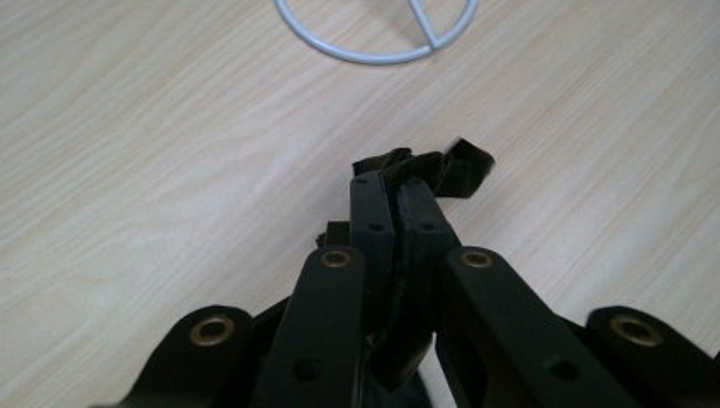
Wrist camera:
<question>please estimate depth for the surface at x=202, y=53
In millimetres, please.</question>
<answer>228 mm</answer>
<question>closer one? the surface at x=673, y=29 / the surface at x=634, y=240</question>
<answer>the surface at x=634, y=240</answer>
<question>What is the depth value of the surface at x=282, y=67 in millimetres?</question>
<answer>227 mm</answer>
<question>Give the 3D distance separating the surface at x=673, y=29 and the surface at x=432, y=294. In millimetres, please.</question>
<answer>285 mm</answer>
<question>Compared with the surface at x=432, y=294, is the surface at x=326, y=126 farther from the camera? Reply YES or NO.</question>
<answer>YES</answer>
<question>How far does the camera sit from the surface at x=333, y=140 in millimetres?</question>
<answer>215 mm</answer>
